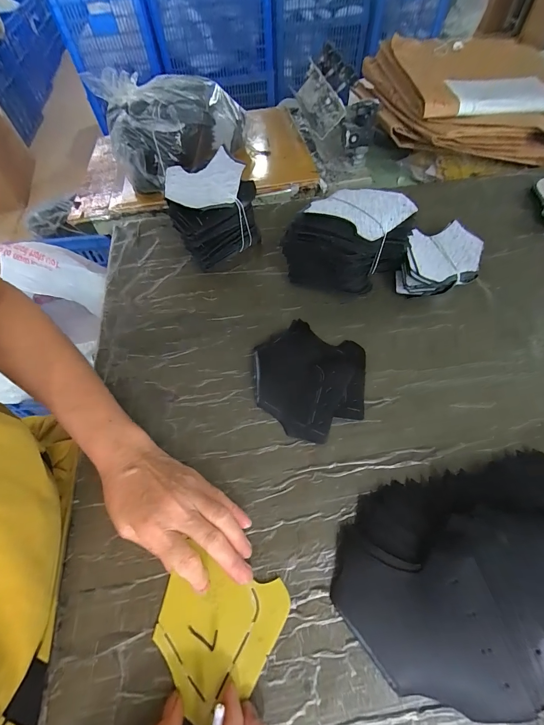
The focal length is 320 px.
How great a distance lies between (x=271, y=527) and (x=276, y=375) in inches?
6.22

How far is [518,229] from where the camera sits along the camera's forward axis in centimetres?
49.6

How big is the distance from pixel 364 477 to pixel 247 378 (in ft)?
0.555

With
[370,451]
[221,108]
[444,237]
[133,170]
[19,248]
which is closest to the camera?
[370,451]

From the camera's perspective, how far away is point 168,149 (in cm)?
52.4

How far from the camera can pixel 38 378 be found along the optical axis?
29.0cm

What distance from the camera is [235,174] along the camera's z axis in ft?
1.390

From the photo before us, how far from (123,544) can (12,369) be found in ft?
0.623

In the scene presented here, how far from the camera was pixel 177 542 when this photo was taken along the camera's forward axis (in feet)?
0.813

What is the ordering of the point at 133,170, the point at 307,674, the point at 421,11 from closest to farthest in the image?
1. the point at 307,674
2. the point at 133,170
3. the point at 421,11

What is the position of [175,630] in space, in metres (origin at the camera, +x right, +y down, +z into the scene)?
(-0.079, 0.219, 0.257)

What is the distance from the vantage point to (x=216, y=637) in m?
0.255

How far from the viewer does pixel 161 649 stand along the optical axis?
0.252 meters

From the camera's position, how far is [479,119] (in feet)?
1.999

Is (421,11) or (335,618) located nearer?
(335,618)

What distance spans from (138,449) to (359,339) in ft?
0.935

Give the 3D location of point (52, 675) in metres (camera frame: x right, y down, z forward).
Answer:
(-0.169, 0.240, 0.242)

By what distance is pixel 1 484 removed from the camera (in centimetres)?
20.0

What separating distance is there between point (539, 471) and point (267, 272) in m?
0.397

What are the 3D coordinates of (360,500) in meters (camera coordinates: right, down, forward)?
(0.088, 0.136, 0.311)

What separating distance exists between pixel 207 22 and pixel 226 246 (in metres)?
2.133

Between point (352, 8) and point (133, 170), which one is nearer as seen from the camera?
point (133, 170)

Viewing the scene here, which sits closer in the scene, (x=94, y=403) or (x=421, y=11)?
(x=94, y=403)
